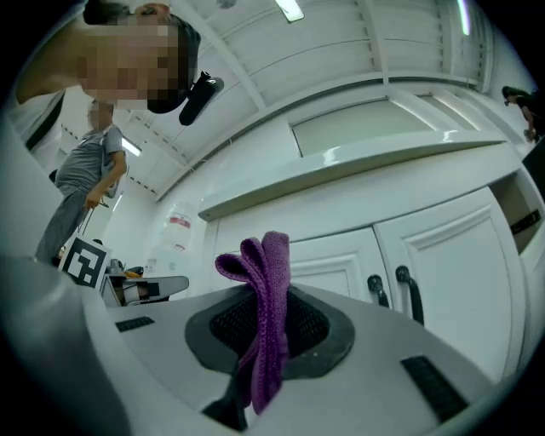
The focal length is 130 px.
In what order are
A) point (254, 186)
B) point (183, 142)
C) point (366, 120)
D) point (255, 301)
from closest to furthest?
1. point (255, 301)
2. point (254, 186)
3. point (366, 120)
4. point (183, 142)

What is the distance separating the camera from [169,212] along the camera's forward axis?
0.970 m

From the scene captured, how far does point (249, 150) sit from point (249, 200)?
58.74 inches

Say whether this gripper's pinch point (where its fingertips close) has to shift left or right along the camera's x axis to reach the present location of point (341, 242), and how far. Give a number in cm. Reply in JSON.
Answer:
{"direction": "right", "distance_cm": 9.8}

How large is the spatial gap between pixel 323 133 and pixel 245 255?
1.624 m

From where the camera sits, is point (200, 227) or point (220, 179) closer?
point (200, 227)

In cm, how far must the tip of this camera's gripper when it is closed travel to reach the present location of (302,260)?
8.2

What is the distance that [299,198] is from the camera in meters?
0.220

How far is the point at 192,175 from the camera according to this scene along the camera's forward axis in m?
2.202

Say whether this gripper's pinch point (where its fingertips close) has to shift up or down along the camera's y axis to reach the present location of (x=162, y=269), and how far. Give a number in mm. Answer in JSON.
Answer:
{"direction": "down", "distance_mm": 312}

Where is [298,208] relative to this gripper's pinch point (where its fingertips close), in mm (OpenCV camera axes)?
(49, -70, 106)

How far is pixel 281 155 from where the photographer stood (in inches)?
43.92

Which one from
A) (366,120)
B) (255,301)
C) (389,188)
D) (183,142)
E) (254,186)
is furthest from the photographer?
(183,142)

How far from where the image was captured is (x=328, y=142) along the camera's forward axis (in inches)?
44.97

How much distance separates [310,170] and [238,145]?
1.927 meters

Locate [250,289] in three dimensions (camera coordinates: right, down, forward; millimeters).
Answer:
(-16, 51, 84)

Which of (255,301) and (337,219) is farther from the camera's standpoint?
(337,219)

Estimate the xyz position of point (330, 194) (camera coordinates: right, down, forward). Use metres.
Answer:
(0.093, -0.038, 0.196)

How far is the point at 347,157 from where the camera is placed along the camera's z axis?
17.8 cm

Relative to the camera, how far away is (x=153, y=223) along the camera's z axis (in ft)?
7.828

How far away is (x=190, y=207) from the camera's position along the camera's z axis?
1072mm

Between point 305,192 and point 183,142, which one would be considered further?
point 183,142

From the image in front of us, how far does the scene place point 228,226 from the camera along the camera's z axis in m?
0.270

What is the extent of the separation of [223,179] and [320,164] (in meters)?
1.461

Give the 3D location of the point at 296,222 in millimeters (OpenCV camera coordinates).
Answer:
(37, 7, 202)

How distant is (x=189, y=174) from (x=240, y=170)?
1.764 m

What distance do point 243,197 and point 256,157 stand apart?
4.064 feet
